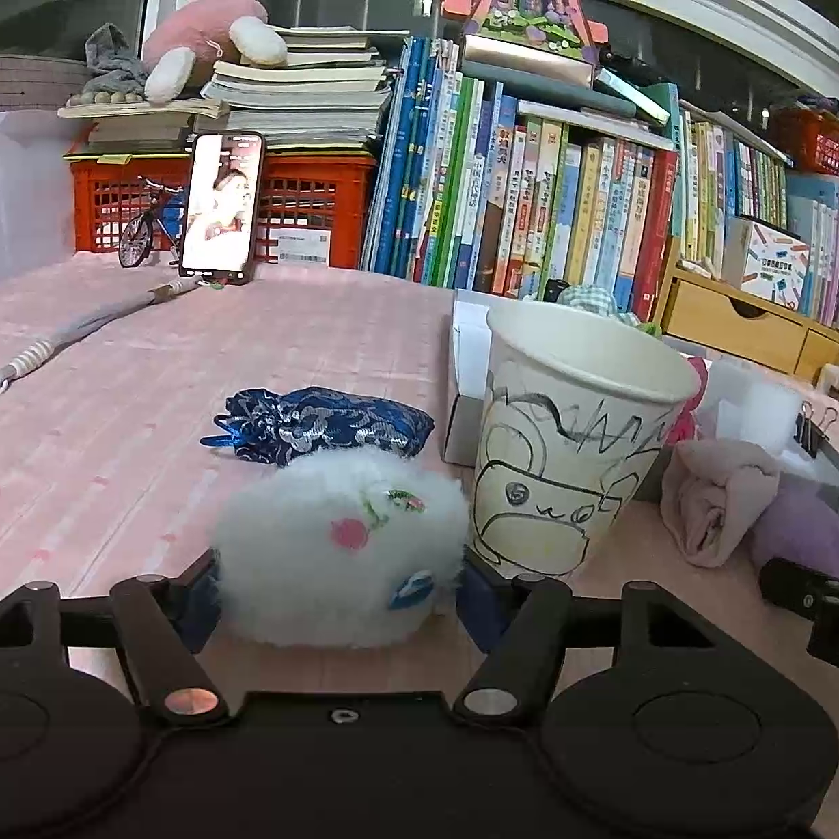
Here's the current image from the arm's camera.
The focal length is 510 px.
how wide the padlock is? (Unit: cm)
Can't see any padlock
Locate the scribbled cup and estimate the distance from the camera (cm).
(x=573, y=438), 13.5 cm
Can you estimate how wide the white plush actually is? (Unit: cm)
~6.6 cm
